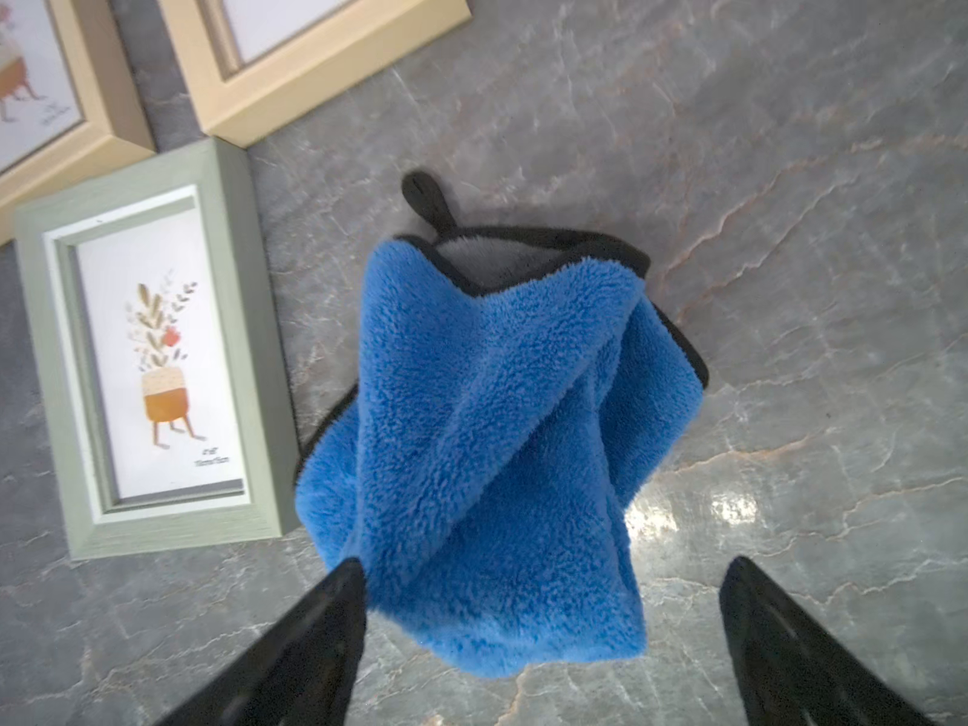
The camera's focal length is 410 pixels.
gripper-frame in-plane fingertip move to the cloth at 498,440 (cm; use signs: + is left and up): 1.5, 2.1
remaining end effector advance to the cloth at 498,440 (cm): 2.6
